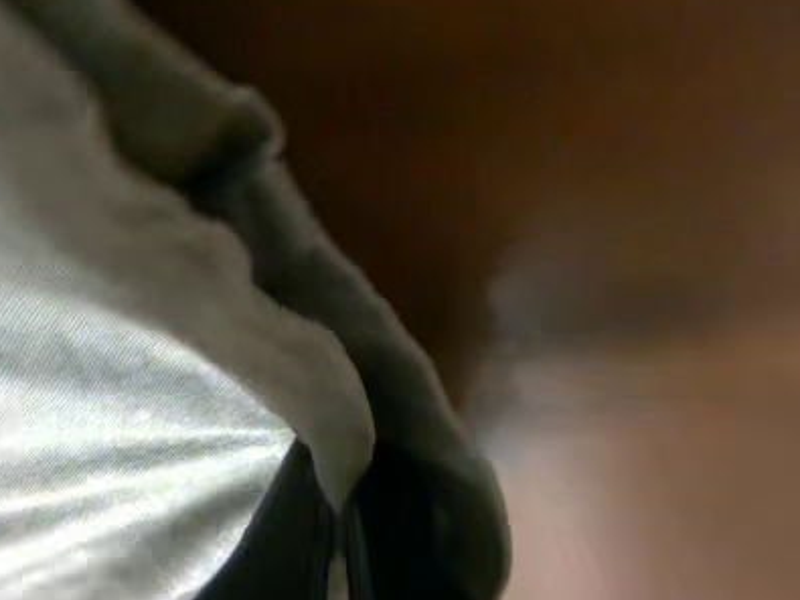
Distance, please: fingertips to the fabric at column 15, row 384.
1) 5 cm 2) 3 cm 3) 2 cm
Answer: 1
